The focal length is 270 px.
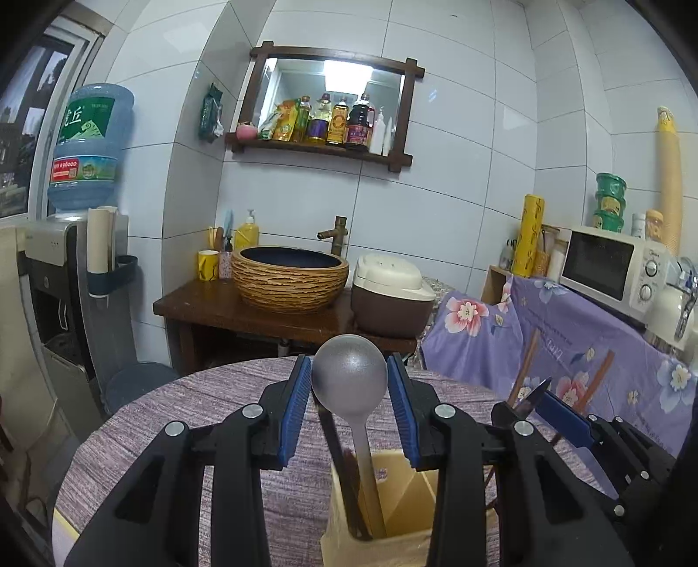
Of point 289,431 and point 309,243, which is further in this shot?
point 309,243

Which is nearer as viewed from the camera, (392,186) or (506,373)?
(506,373)

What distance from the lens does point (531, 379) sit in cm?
73.8

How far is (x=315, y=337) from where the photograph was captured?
68.9 centimetres

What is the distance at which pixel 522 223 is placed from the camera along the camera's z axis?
937mm

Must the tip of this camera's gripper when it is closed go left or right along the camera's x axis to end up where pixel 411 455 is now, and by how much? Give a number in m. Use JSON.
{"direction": "right", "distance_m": 0.019}

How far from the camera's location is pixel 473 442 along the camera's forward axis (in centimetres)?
6.1

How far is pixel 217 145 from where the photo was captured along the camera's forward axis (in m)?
0.850

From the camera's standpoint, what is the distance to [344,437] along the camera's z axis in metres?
0.347

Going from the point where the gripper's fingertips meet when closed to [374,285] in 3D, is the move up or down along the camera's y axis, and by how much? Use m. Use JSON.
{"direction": "up", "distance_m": 0.053}

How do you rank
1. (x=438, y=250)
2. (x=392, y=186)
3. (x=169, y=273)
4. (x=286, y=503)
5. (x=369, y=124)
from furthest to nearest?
(x=438, y=250)
(x=392, y=186)
(x=369, y=124)
(x=169, y=273)
(x=286, y=503)

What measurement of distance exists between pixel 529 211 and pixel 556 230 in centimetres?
14.8

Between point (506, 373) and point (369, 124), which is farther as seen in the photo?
point (369, 124)

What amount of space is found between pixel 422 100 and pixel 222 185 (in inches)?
37.29

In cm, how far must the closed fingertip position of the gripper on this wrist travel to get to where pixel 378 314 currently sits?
55.7

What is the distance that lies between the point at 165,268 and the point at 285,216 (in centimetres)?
52.6

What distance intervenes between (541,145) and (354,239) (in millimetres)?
1117

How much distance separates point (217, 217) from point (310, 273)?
62.9cm

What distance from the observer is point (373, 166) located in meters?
1.013

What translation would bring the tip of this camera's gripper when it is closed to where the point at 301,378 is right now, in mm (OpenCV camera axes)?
(-19, 0, -29)

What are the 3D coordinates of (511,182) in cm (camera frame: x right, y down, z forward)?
(78.8, -54.1, 105.4)

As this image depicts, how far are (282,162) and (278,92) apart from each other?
0.353 m

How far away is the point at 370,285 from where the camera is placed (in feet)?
2.189

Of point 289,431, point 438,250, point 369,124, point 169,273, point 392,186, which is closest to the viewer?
point 289,431

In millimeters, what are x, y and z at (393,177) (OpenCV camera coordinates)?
(183, -480, 1031)

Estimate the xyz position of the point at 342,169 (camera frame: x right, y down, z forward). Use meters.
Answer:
(-0.030, -0.502, 1.009)

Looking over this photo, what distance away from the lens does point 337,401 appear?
0.376 ft
